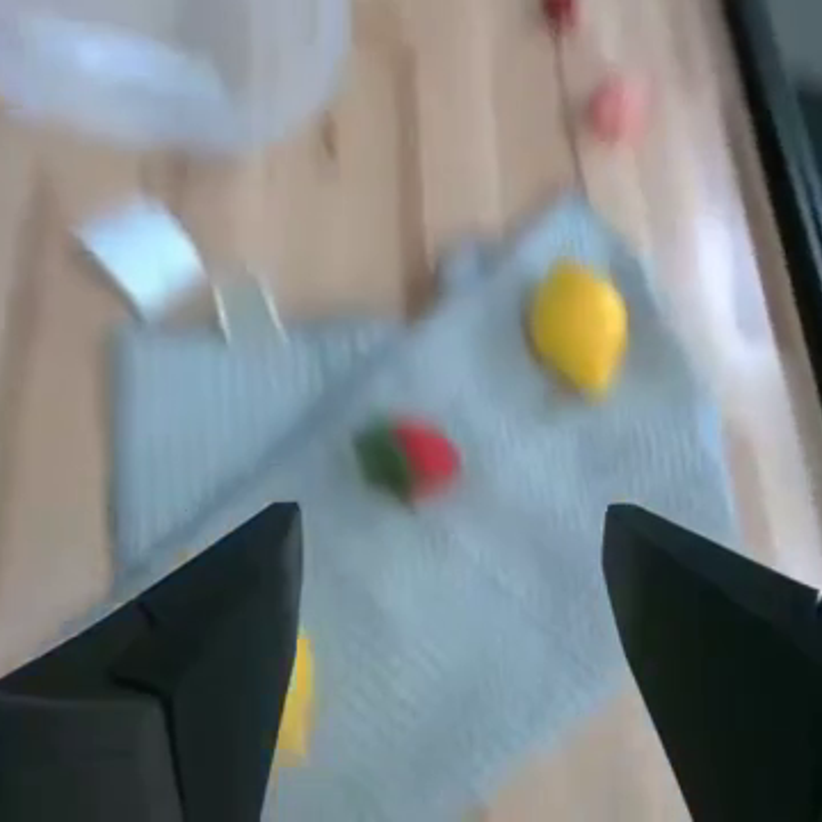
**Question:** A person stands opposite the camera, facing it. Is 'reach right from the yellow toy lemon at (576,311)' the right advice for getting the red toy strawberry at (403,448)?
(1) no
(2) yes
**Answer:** 2

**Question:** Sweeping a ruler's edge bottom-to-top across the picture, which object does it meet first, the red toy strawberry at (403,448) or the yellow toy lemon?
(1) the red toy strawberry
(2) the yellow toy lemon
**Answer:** 1

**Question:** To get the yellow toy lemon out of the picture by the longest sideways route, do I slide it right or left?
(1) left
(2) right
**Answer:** 1

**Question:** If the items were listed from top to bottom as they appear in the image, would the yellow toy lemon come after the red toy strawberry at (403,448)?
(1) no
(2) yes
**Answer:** 1

